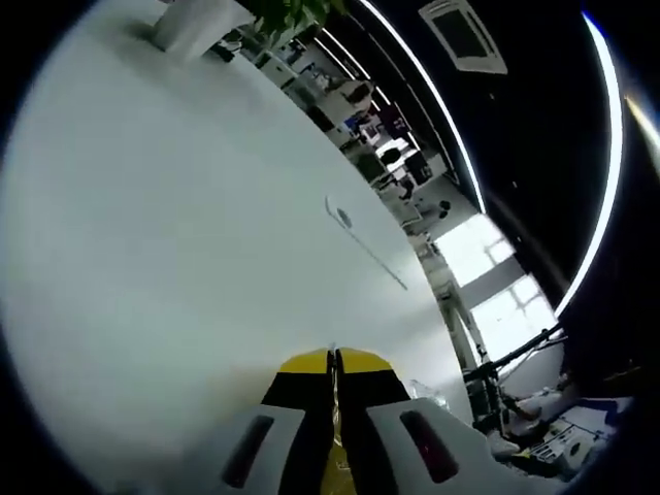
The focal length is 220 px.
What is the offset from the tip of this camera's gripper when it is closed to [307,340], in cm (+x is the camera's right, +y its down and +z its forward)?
(-1.8, 2.2, 3.3)

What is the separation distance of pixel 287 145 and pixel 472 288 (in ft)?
17.097

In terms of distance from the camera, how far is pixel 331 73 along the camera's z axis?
4.719 m

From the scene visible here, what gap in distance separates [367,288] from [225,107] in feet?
1.109

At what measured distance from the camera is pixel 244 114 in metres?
0.278

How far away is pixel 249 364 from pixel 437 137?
6313mm

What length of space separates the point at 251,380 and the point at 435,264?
4.979 meters

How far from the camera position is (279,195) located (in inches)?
9.58

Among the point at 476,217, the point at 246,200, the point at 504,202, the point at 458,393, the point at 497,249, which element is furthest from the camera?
the point at 476,217

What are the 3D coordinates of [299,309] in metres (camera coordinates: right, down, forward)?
(-0.028, 0.050, 0.170)

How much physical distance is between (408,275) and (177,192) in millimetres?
606

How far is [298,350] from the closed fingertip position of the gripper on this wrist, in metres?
0.039

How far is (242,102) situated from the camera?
0.298 meters

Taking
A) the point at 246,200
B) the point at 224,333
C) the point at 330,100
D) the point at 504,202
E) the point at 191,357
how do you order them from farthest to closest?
the point at 504,202
the point at 330,100
the point at 246,200
the point at 224,333
the point at 191,357

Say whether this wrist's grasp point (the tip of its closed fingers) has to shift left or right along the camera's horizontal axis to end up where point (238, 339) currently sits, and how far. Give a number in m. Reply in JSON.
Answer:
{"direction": "left", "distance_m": 0.053}

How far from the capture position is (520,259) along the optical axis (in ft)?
12.178

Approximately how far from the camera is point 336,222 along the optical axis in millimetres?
350

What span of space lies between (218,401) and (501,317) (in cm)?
517.4

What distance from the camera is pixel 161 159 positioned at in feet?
0.381

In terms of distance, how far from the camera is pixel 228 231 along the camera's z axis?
14.9cm

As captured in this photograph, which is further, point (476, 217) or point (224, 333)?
point (476, 217)

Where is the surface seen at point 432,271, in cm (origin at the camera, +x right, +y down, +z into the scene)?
(226.7, 55.6, 464.2)

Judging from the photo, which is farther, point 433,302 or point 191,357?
point 433,302

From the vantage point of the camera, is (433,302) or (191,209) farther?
(433,302)

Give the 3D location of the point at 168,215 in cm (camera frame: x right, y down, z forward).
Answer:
(-10.5, -2.1, 10.8)

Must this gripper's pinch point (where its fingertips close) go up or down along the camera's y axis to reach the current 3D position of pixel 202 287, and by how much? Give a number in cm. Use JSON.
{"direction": "up", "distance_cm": 2.7}

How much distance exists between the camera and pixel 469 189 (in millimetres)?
5197
